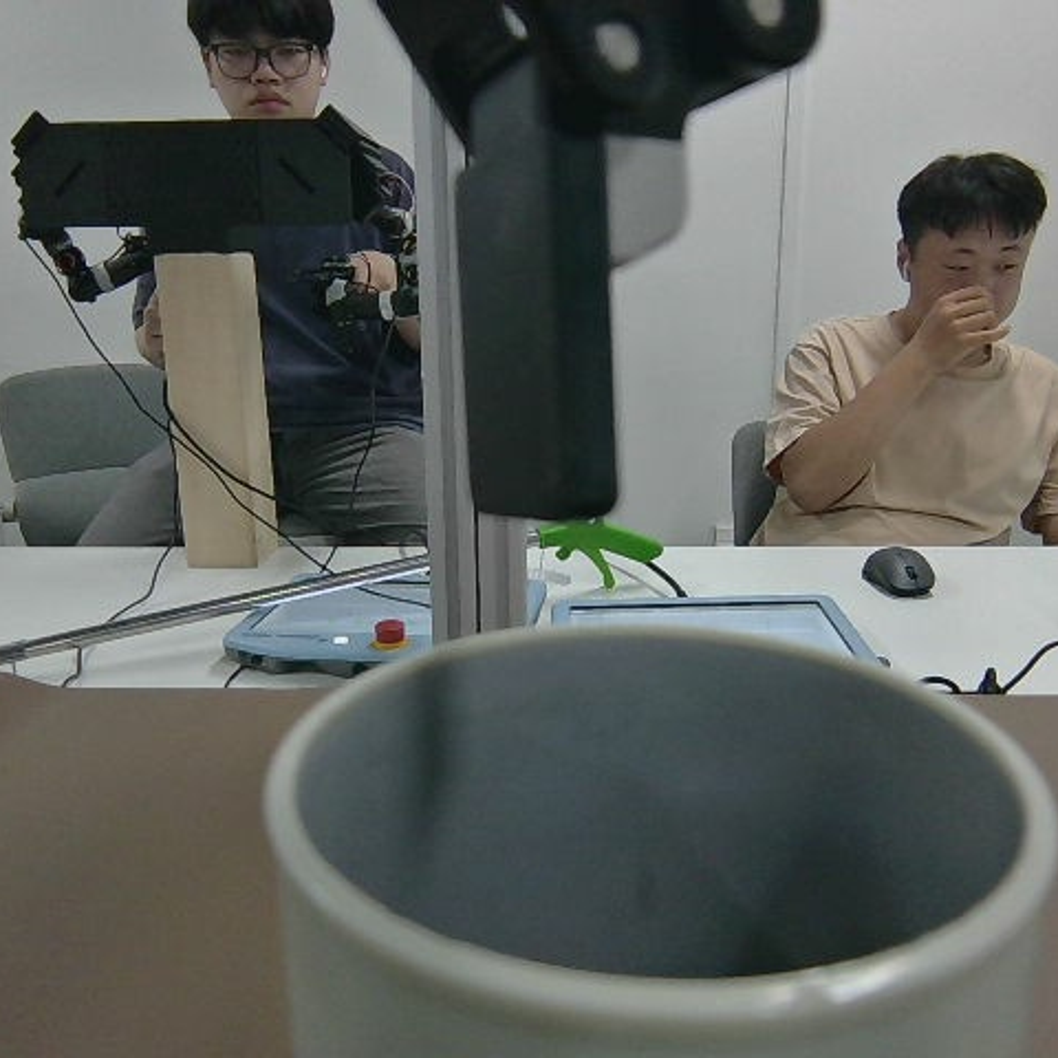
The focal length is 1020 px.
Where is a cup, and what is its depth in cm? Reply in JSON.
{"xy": [563, 843], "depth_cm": 15.4}
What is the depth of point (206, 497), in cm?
129.6
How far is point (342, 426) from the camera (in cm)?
160.1
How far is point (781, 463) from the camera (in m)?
1.581
